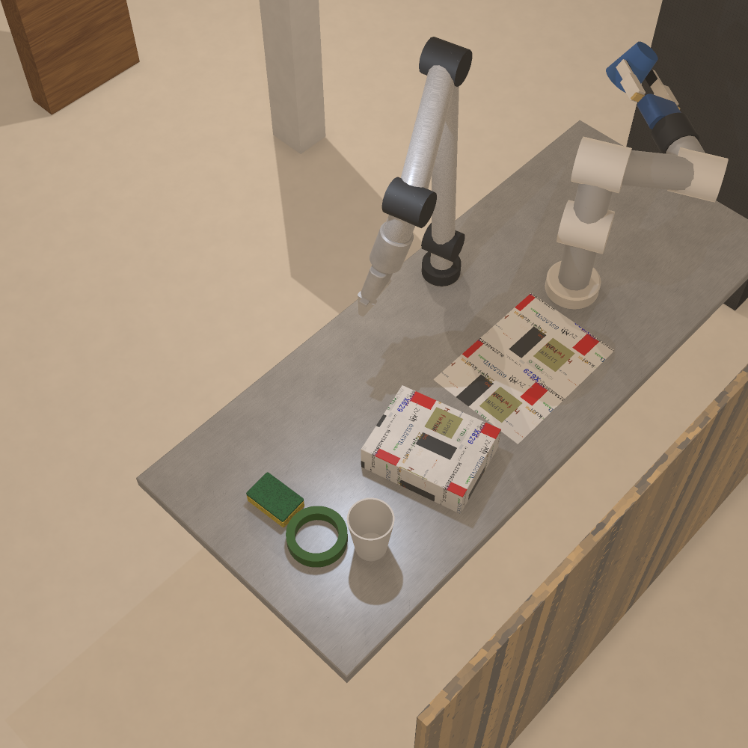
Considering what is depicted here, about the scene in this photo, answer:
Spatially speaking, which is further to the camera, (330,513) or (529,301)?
(529,301)

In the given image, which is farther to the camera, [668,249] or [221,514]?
[668,249]

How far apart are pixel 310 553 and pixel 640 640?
1.039m

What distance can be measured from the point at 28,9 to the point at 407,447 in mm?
2103

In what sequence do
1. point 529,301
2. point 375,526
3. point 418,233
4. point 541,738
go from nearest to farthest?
point 375,526 < point 529,301 < point 541,738 < point 418,233

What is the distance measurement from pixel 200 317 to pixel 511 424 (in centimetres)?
131.2

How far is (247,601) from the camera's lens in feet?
8.524

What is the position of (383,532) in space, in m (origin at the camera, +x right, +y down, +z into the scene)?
(0.016, 0.273, 1.890)

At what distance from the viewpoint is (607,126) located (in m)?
3.538

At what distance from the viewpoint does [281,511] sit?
1.908 metres

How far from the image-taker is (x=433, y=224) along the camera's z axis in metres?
2.114

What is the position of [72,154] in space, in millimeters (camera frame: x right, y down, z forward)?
(-956, -695, 3472)

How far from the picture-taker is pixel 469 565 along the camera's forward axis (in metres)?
2.650

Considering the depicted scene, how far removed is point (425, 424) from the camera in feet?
6.460

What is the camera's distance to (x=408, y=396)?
200.4 cm

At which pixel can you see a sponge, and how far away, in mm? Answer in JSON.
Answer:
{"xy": [275, 499], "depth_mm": 1921}

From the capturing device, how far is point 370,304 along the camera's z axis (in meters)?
1.877

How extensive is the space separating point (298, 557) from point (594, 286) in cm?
81.6
